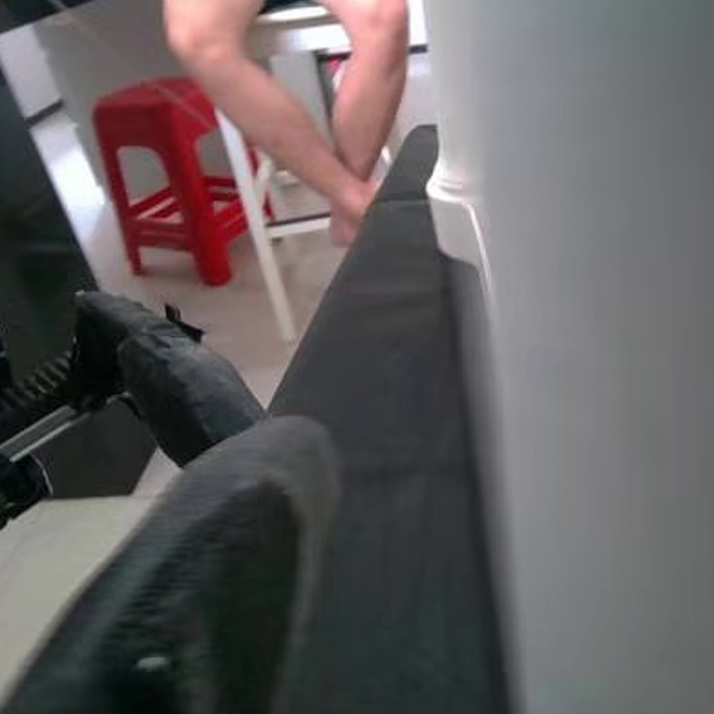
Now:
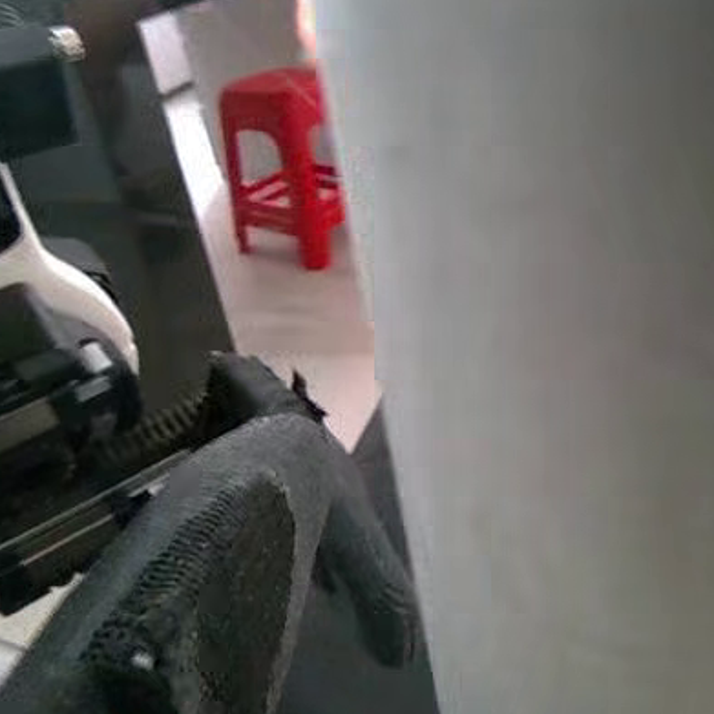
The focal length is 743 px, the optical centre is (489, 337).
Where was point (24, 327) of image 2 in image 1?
out of view
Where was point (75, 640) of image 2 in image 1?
on the gripper
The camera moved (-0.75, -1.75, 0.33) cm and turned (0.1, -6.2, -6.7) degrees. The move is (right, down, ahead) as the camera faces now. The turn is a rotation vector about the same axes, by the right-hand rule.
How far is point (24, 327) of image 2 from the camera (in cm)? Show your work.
Match in image 1: out of view, so can't triangulate
Depth ≈ 15.9 cm
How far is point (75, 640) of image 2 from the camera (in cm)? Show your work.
Match in image 1: it moves with the camera, so can't triangulate
Depth ≈ 6.0 cm
